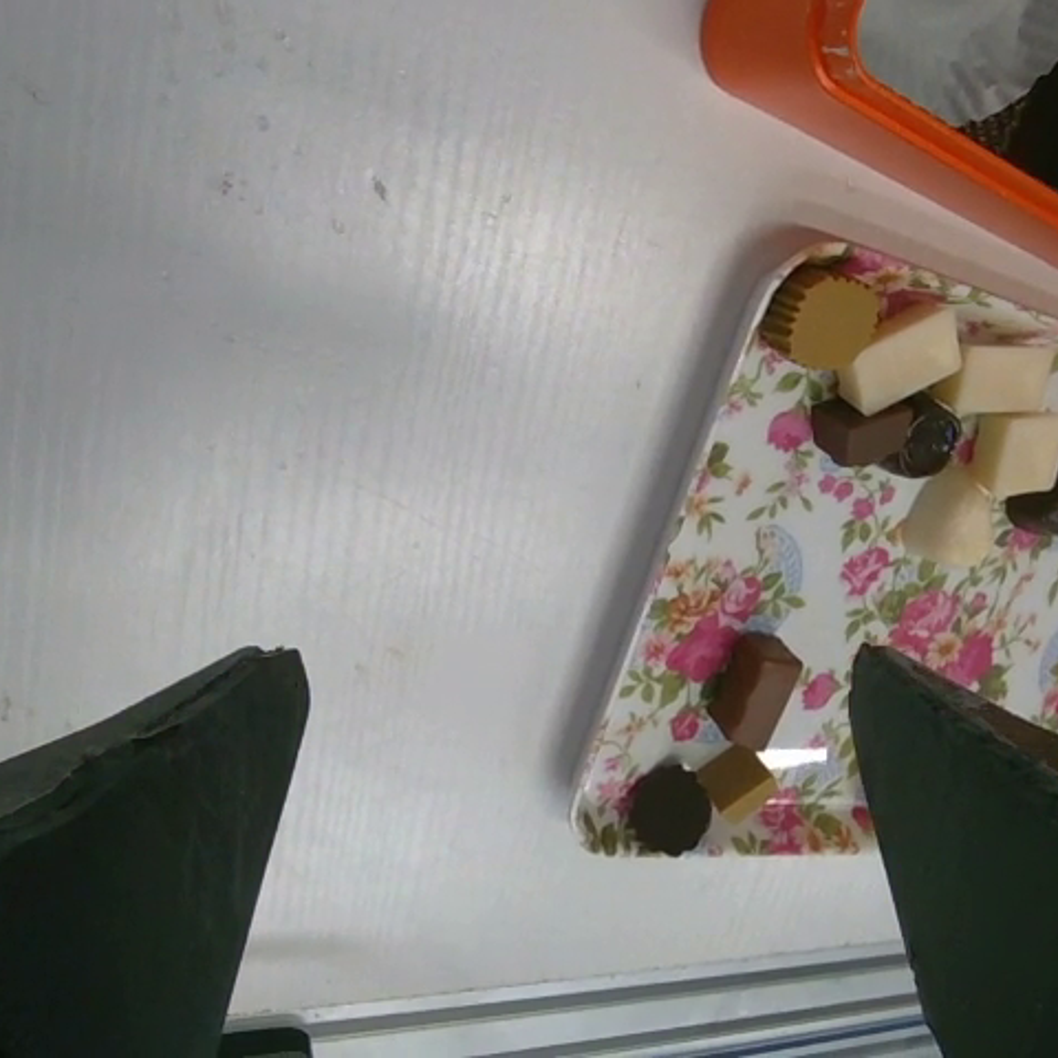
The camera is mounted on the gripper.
Which way must the brown block at (757, 684) move to be centred horizontally in the photo, right or left? left
in the photo, does the flowered tray at (790, 563) have to go down or up to get to the dark round chocolate at (666, 816)? down
Please state how far the dark round chocolate at (666, 816) has to travel left/right, up/down and forward/back, in directions relative to the camera, to get to the brown block at (757, 684). Report lengths in metres. right: 0.028 m; up: 0.048 m; back: 0.016 m
what sideways direction should the flowered tray at (790, 563) move in to be centred in the image horizontally? left
